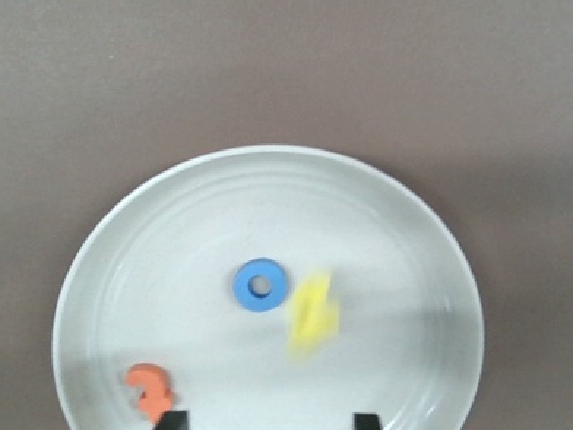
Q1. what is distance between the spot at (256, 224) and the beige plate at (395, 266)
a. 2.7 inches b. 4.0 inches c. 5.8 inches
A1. a. 2.7 inches

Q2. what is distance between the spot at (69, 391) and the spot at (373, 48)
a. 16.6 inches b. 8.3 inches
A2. b. 8.3 inches

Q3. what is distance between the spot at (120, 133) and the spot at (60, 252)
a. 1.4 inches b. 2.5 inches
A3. b. 2.5 inches

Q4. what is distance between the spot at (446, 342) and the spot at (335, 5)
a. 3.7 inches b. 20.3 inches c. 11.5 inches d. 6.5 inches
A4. d. 6.5 inches

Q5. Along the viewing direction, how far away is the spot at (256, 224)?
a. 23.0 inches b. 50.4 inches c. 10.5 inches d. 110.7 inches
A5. c. 10.5 inches

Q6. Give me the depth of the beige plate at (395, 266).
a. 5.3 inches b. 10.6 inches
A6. b. 10.6 inches

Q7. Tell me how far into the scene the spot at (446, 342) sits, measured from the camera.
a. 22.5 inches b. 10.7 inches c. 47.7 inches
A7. b. 10.7 inches

